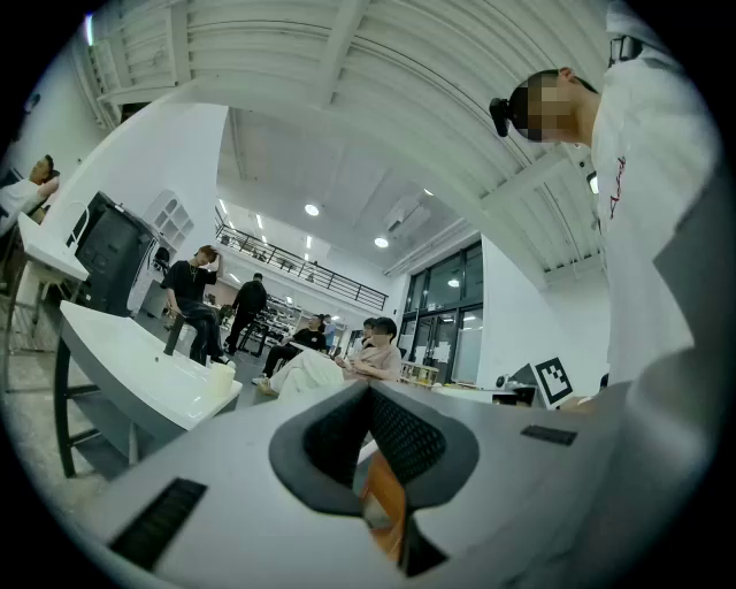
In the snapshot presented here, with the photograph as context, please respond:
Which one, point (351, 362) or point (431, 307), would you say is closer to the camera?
point (351, 362)

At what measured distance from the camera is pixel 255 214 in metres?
6.984

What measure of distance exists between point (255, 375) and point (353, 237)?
631.8cm

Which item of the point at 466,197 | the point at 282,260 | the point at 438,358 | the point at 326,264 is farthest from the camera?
the point at 326,264

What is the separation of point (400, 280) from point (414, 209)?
10.116 ft

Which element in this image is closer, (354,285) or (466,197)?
(466,197)

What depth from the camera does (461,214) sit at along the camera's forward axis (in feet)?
5.324

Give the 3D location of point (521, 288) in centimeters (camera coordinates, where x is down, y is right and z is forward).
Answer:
(-7.6, 279.0, 254.7)

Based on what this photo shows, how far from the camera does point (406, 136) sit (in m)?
1.180

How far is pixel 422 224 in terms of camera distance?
5603 millimetres

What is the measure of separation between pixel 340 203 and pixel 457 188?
17.577 feet

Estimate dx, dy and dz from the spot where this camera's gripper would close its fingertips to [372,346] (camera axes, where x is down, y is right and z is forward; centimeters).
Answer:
(47.2, 3.3, 151.5)

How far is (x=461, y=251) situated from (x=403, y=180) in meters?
2.738

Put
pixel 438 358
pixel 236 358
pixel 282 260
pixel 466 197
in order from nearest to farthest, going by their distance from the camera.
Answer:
1. pixel 466 197
2. pixel 236 358
3. pixel 438 358
4. pixel 282 260

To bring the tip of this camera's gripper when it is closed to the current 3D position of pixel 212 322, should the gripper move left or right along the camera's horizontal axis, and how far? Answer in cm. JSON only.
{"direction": "left", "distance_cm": 146.3}

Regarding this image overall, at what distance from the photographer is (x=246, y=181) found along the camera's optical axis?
548.8 cm

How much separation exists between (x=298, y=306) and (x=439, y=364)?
5.502 metres

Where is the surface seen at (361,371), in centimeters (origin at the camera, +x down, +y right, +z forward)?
(57.8, -4.5, 120.7)

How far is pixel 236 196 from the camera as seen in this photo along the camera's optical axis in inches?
236.90

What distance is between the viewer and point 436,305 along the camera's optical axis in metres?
5.020

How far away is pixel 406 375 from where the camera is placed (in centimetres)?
298.7

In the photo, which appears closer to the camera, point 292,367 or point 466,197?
point 292,367

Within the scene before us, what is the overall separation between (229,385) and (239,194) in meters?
8.828

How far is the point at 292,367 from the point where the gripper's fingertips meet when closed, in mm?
1343

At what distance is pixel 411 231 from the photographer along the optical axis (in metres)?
5.652

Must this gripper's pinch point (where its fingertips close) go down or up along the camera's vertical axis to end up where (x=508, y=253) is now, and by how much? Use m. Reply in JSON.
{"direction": "up", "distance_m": 0.553}

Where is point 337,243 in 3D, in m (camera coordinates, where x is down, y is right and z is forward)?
(-2.160, -1.327, 7.402)
